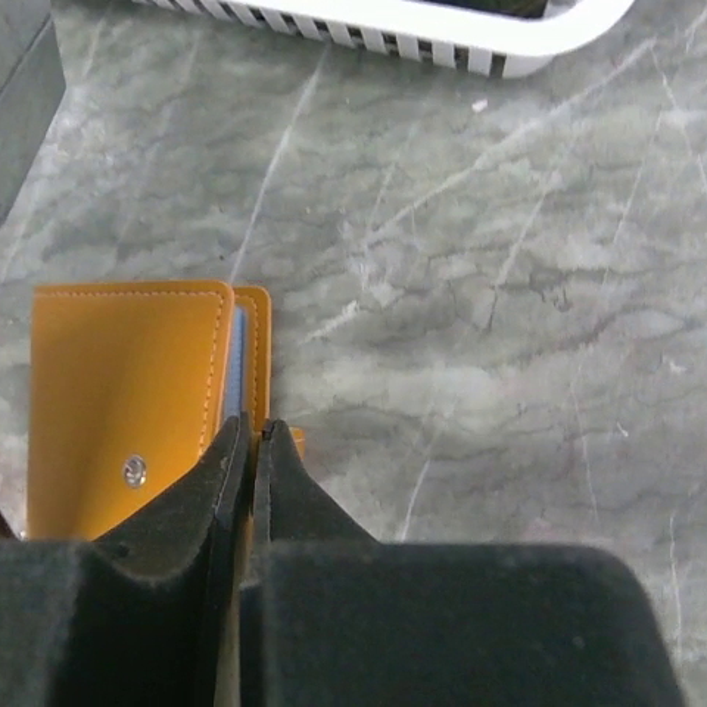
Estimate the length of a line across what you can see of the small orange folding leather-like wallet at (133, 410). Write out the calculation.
Actual size ≈ 6.9 cm
Endpoints: (31, 410), (267, 410)
Apparent size = 267 - 31 = 236 px
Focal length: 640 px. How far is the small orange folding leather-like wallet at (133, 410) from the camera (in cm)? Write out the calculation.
Distance from the camera = focal length * actual size / apparent size = 640 * 6.9 / 236 = 18.7 cm
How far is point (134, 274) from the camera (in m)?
0.21
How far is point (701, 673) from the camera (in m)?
0.17
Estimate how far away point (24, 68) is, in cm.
6.5
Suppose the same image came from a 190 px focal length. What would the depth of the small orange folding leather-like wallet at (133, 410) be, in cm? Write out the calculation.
Distance from the camera = focal length * actual size / apparent size = 190 * 6.9 / 236 = 5.6 cm
